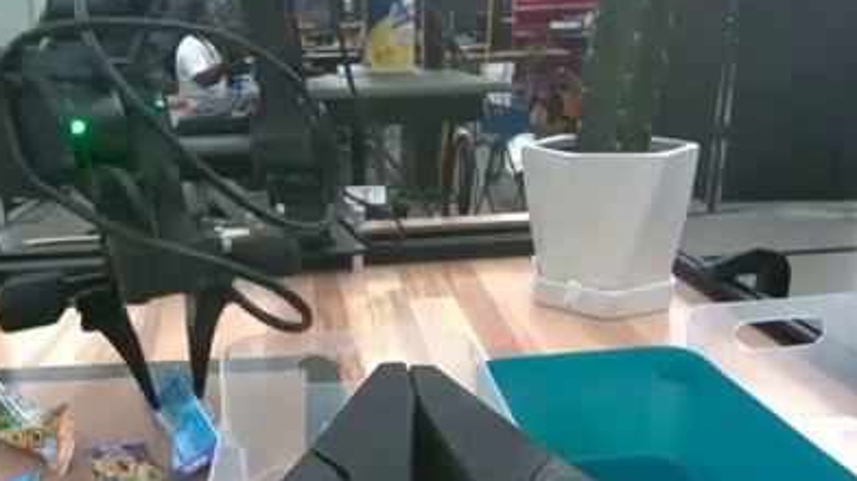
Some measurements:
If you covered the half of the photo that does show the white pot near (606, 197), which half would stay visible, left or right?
left
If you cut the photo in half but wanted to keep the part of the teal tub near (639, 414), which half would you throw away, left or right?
left
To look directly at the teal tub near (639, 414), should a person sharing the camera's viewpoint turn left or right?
right
